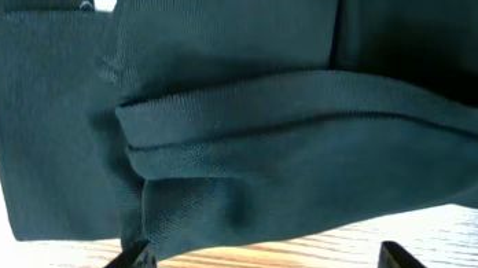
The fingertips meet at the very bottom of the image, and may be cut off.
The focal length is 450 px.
[request] How much further along its pointing direction must the tool tip go to reach the level of the dark cloth near 344,69 in metres?
[reply] roughly 0.095 m
[request] Operator question: is the dark cloth near 344,69 to the gripper's left in this view?
[reply] no
[request] Report the dark cloth near 344,69's offset above or below the gripper's aim line in the tool frame. Measure in metres.
[reply] up by 0.007 m
